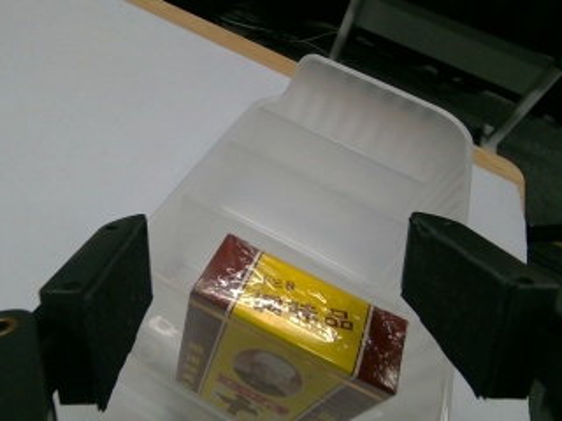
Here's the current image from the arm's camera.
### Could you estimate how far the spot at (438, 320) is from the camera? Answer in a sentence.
It's roughly 8.6 centimetres from the lens.

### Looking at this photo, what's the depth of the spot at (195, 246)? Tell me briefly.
Roughly 25.8 centimetres from the viewpoint.

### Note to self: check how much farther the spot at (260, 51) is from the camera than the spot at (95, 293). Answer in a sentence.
It's 40.3 centimetres farther away.

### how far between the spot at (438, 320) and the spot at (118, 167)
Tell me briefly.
Straight line: 25.6 centimetres.

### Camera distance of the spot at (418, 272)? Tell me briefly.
Estimated at 9.3 centimetres.

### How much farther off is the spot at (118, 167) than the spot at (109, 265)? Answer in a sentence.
I'd say 21.2 centimetres.

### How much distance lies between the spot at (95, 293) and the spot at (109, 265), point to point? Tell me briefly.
0.8 centimetres

